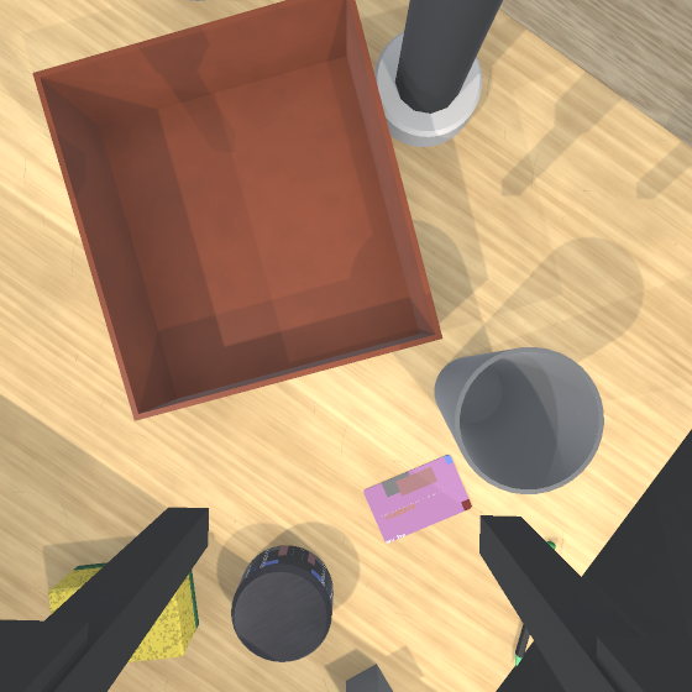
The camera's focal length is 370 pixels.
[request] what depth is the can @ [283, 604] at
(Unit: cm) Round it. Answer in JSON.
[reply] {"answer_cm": 30}
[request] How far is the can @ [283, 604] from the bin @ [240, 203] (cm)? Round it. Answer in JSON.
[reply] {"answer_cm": 34}
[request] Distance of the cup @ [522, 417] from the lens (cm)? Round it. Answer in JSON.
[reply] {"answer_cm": 29}
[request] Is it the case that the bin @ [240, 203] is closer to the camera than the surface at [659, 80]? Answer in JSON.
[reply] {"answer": true}
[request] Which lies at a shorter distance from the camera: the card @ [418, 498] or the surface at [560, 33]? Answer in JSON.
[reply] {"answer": "card @ [418, 498]"}
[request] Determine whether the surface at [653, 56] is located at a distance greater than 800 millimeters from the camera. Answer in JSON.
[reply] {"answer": true}
